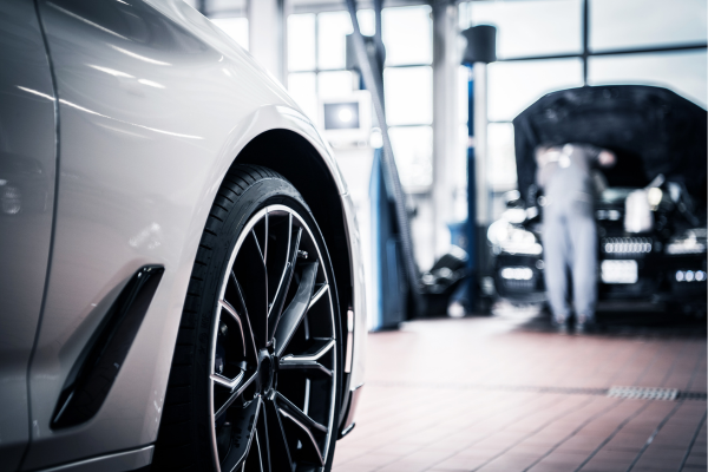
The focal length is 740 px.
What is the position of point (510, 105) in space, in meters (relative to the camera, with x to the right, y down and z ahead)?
(3.38, -2.82, 16.02)

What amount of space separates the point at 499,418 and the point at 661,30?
47.2 ft

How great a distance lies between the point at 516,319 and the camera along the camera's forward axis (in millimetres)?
8914

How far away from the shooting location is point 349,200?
213 cm

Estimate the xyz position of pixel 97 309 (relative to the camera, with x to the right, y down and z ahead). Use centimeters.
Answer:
(-39, 11, 112)

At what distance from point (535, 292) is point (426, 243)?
28.8ft

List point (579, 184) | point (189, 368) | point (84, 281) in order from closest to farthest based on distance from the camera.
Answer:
point (84, 281)
point (189, 368)
point (579, 184)

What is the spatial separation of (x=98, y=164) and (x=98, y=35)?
213mm

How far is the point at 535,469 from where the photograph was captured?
252 cm

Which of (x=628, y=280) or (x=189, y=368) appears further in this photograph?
(x=628, y=280)

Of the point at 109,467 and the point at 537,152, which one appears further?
the point at 537,152

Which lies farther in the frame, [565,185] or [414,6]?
[414,6]

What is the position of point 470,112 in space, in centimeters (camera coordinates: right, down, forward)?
(143, -152, 910)

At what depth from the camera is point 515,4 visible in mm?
16516

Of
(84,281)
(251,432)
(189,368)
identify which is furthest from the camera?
(251,432)

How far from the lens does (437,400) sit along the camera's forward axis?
3797 millimetres

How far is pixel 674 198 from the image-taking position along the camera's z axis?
7.71m

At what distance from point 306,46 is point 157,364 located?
54.4 feet

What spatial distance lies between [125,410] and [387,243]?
20.6 feet

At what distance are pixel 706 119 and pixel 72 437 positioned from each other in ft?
24.6

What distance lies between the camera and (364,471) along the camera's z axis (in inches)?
97.9

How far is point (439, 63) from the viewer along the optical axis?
1549 cm

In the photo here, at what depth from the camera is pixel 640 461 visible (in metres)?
2.62
